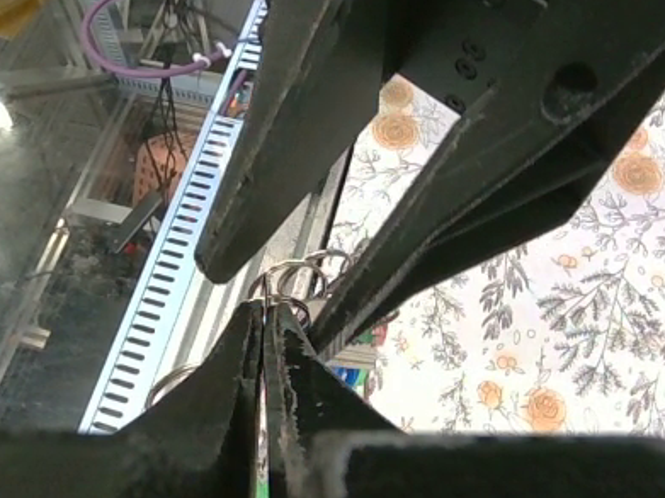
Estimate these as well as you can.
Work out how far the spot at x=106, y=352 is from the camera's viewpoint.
488 millimetres

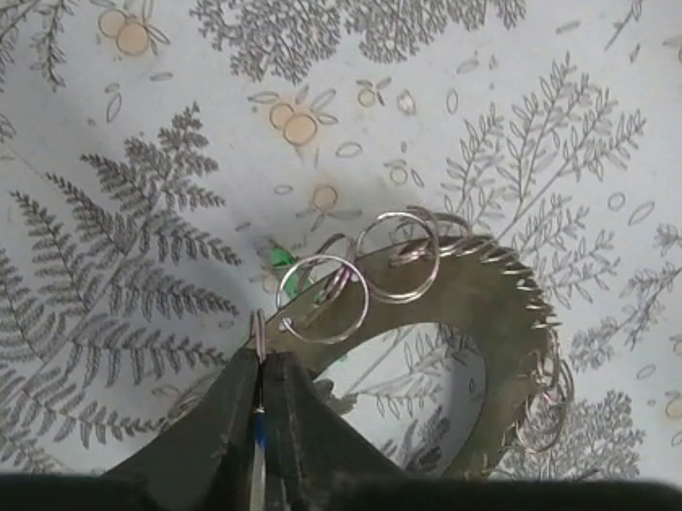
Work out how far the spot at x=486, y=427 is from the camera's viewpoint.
243 millimetres

